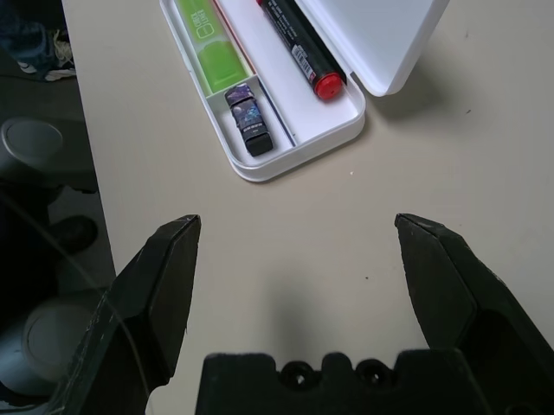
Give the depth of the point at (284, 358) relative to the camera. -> Around 16.5 centimetres
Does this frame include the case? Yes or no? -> Yes
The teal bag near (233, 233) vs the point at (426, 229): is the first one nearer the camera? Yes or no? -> Not in frame
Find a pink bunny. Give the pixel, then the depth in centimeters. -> No pink bunny in view
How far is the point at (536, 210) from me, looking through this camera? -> Around 17.0 centimetres
